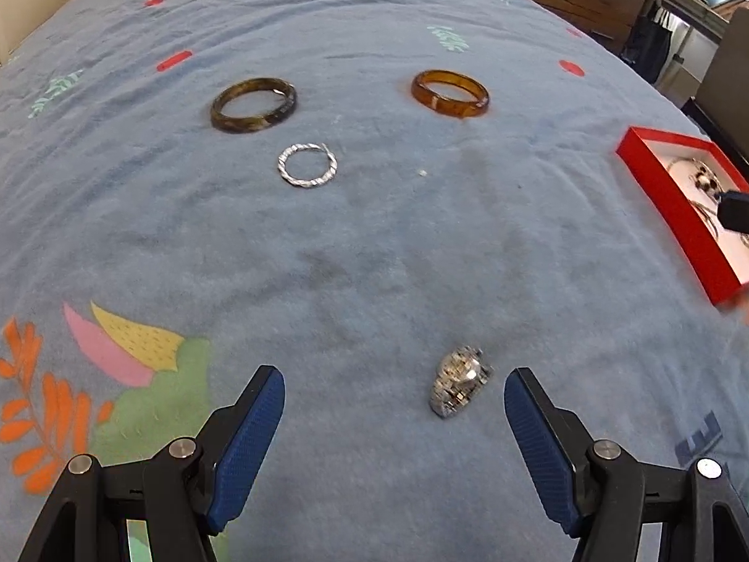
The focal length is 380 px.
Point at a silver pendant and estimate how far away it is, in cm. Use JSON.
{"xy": [464, 371], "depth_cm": 19.6}
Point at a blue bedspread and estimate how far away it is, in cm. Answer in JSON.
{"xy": [100, 262], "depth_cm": 18.8}
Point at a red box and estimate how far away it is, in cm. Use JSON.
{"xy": [641, 142], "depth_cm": 31.4}
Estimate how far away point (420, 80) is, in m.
0.331
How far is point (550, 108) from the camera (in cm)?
36.9
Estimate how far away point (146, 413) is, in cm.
15.2
